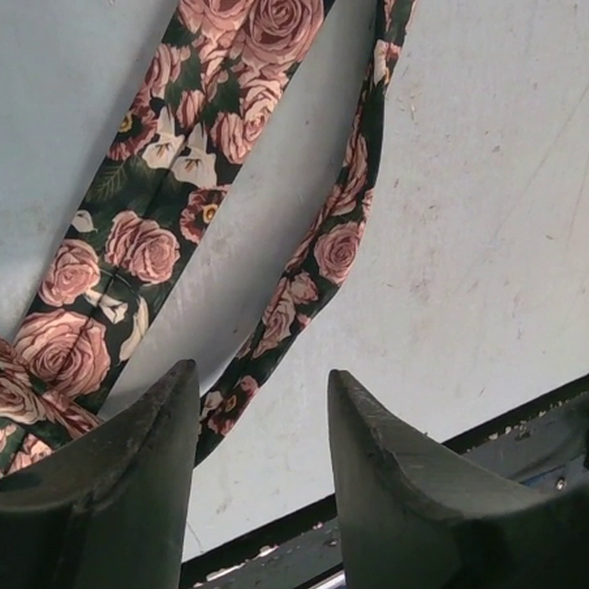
Where, right or left, would the fabric near x=35, y=381 be in a top-bottom flipped copy of the picture?
left
Relative to the fabric near x=35, y=381, is the camera's pointing error a rightward one?
yes
